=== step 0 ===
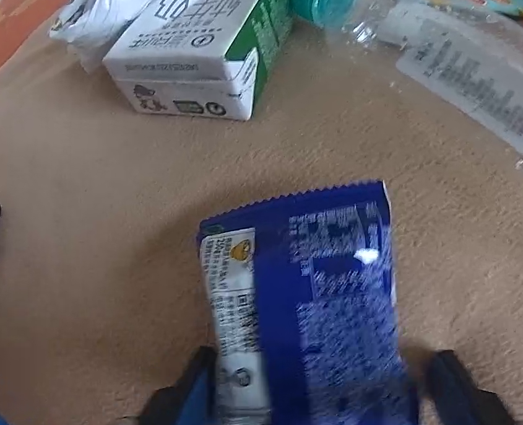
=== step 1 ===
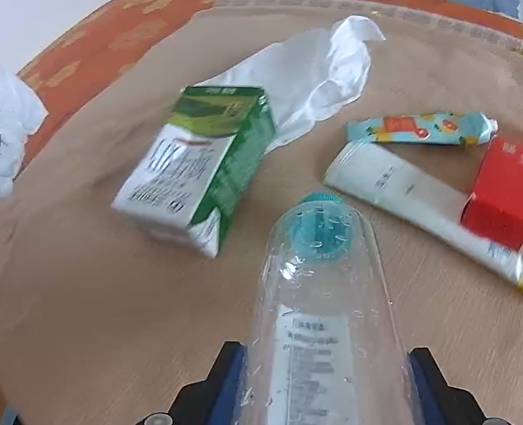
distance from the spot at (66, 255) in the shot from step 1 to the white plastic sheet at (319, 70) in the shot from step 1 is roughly 23.5 cm
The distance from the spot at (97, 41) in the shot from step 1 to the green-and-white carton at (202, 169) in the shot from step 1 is 54.7 cm.
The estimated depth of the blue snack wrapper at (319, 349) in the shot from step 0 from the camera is 9.3 cm.
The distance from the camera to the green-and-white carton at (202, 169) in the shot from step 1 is 22.0 cm.
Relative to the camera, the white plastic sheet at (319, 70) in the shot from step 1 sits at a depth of 27.0 cm.
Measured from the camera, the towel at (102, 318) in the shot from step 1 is 22.4 cm away.
